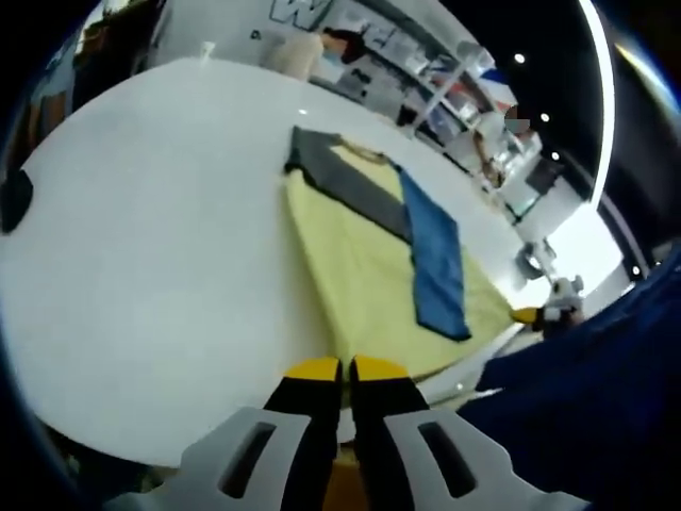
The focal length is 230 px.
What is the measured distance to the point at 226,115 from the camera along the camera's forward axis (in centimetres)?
28.8

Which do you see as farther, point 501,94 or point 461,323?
point 501,94

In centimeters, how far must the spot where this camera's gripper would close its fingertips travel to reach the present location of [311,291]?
6.5

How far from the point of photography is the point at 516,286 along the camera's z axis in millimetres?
543

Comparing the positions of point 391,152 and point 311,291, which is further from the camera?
point 391,152

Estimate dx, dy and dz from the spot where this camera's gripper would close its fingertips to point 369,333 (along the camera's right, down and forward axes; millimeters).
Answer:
(22, 12, 51)

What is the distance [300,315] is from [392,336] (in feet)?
0.271

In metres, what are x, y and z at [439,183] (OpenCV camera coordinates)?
(0.322, -0.249, 0.705)

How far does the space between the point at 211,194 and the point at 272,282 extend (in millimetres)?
108

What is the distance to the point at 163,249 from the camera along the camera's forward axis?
128mm

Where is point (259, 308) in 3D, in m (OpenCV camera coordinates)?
(-0.061, 0.037, 0.147)

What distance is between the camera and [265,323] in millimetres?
144

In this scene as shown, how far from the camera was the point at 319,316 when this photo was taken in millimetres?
169

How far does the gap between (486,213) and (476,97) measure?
9.350 feet

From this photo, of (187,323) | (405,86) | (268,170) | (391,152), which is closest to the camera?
(187,323)

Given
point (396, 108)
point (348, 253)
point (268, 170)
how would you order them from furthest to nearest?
1. point (396, 108)
2. point (268, 170)
3. point (348, 253)

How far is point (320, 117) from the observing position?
50.4 cm

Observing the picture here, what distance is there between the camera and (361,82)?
7.284 feet

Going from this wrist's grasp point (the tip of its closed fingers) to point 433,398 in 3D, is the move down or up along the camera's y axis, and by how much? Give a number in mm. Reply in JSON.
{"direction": "down", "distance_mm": 85}

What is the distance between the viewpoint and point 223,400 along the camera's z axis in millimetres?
97

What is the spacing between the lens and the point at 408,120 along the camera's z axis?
7.791 ft

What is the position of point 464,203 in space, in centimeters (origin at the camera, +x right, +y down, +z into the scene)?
(44.2, -19.5, 75.0)

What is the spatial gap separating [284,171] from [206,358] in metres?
0.228

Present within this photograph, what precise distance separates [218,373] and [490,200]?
1722 millimetres

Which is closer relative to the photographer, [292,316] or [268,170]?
[292,316]

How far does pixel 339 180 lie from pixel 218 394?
0.933ft

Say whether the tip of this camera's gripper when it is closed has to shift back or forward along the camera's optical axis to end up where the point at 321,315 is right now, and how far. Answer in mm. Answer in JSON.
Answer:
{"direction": "forward", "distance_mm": 46}
